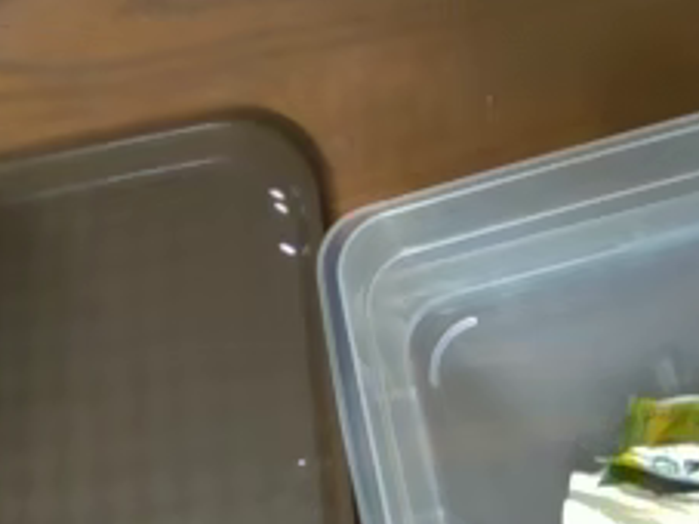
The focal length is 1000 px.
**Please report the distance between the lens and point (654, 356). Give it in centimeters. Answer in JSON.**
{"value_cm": 38.1}

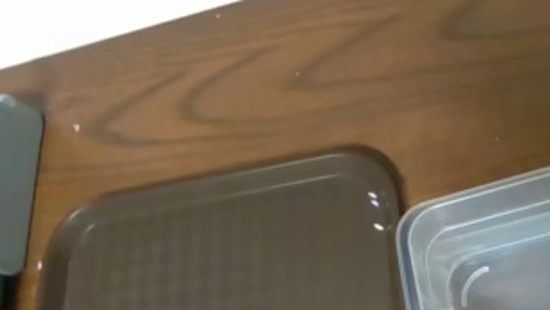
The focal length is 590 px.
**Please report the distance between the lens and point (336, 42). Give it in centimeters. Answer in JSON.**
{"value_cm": 50.5}

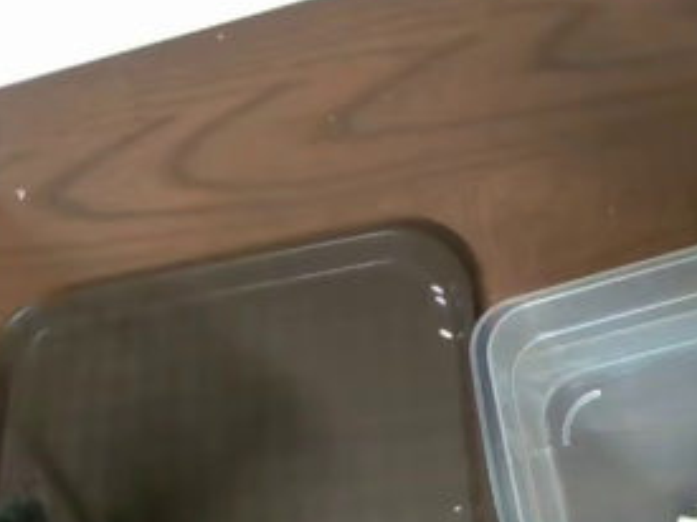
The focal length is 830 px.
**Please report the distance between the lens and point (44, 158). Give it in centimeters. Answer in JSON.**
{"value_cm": 58.0}

